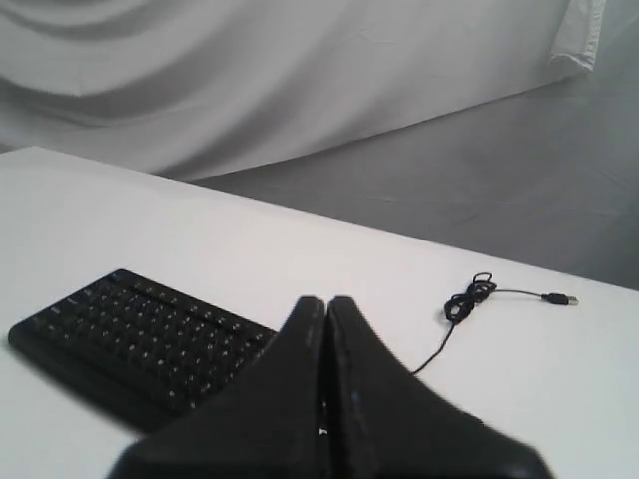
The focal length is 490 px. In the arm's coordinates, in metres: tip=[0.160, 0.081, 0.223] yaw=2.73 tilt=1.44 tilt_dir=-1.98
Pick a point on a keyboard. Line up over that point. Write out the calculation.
Keyboard: at (141, 348)
Where the gripper would land: below the picture
Offset right in the picture ≈ -0.162 m
Offset up in the picture ≈ 0.266 m
Picture right, in the arm's axes = (cos(yaw), sin(yaw)) = (cos(2.73), sin(2.73)) = (-0.916, 0.400)
Picture up, in the arm's axes = (-sin(yaw), cos(yaw)) = (-0.400, -0.916)
Move = offset right · picture right + offset up · picture up = -0.162 · (-0.916, 0.400) + 0.266 · (-0.400, -0.916) = (0.042, -0.308) m
New position = tip + move = (0.160, 0.081) + (0.042, -0.308) = (0.202, -0.227) m
Distance to move = √(0.042² + (-0.308)²) = 0.311 m
Lined up to begin with (within 0.02 m)? 0.311 ≥ 0.02, so no
